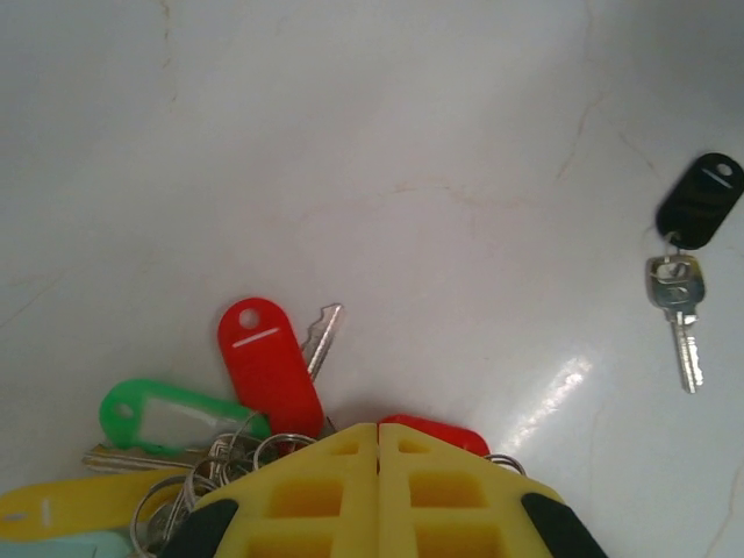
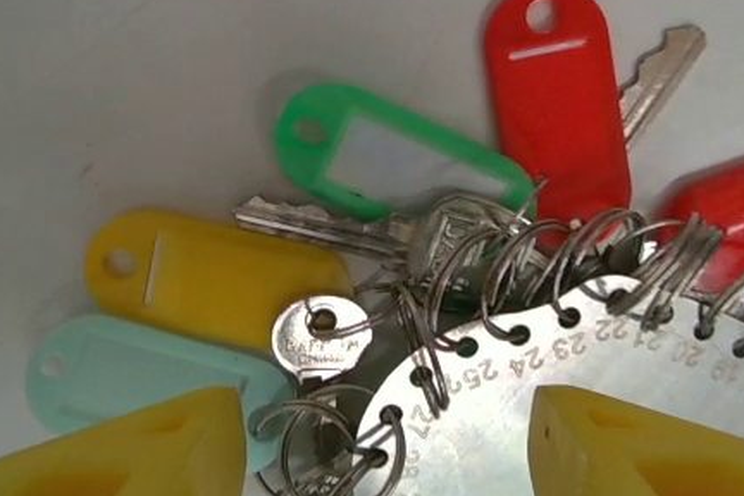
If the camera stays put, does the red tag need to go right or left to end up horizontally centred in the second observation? left
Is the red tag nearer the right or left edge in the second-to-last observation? left
